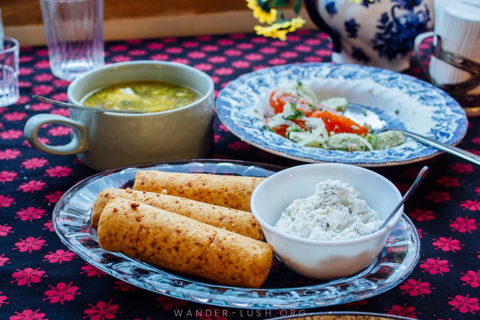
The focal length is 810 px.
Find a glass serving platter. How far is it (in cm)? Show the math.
Pixel: (215, 293)
Opposite edges: (52, 218), (399, 282)
Size in pixels = √((399 - 52)² + (282 - 218)²) = 353 px
Real size ≈ 23.8 cm
Distance from the camera = focal length · real size / size in pixels = 810 · 23.8 / 353 = 54.6 cm
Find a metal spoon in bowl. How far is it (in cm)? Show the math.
Pixel: (82, 107)
Opposite edges: (32, 96), (141, 112)
Size in pixels = √((141 - 32)² + (112 - 96)²) = 110 px
Real size ≈ 9.1 cm
Distance from the camera = focal length · real size / size in pixels = 810 · 9.1 / 110 = 67.0 cm
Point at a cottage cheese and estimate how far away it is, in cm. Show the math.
Pixel: (330, 214)
Opposite edges: (280, 217), (376, 212)
Size in pixels = √((376 - 280)² + (217 - 212)²) = 96 px
Real size ≈ 6.7 cm
Distance from the camera = focal length · real size / size in pixels = 810 · 6.7 / 96 = 56.5 cm
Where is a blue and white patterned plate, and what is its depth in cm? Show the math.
Pixel: (357, 90)
Opposite edges: (216, 101), (466, 118)
Size in pixels = √((466 - 216)² + (118 - 101)²) = 251 px
Real size ≈ 24.0 cm
Distance from the camera = focal length · real size / size in pixels = 810 · 24.0 / 251 = 77.5 cm
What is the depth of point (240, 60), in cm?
99.5
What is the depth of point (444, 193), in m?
0.682
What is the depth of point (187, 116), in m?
0.680
